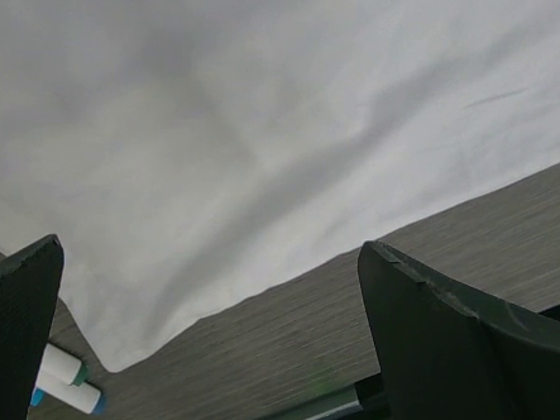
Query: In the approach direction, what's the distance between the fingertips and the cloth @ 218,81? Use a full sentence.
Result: Moving straight along its axis, the tool tip reaches the level of the cloth @ 218,81 after 5.7 centimetres.
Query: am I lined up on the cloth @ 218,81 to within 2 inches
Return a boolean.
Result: True
